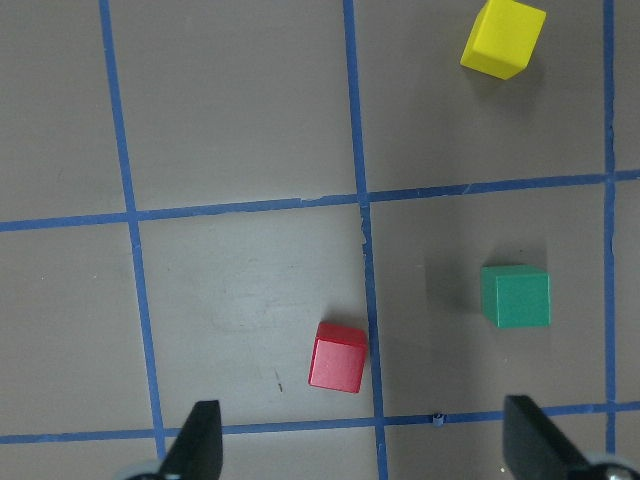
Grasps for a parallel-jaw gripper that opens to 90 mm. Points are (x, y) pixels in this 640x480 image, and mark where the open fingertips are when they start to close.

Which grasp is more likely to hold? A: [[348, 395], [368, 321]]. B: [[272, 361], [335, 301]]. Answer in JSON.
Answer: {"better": "A", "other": "slips"}

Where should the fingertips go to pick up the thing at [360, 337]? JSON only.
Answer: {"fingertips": [[302, 348], [373, 361]]}

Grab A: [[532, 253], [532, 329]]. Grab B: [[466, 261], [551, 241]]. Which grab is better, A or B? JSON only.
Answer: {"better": "A", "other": "slips"}

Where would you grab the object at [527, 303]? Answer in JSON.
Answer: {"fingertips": [[510, 253], [511, 332]]}

